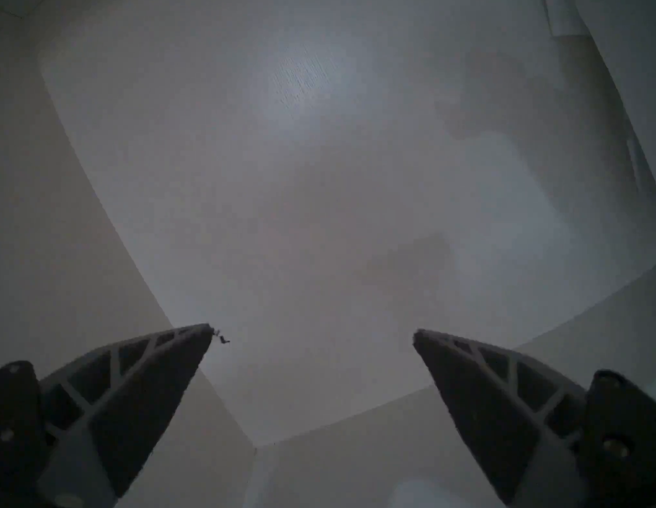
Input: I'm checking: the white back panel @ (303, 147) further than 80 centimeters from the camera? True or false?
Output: false
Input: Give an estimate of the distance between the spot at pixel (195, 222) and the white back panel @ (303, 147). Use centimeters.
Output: about 21.6 centimeters
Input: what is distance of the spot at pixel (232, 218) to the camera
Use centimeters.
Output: about 50.0 centimeters
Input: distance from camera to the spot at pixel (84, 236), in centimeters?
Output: about 43.4 centimeters
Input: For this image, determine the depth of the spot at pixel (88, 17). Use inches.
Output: about 16.0 inches
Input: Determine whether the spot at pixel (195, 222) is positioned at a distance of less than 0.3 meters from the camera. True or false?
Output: false
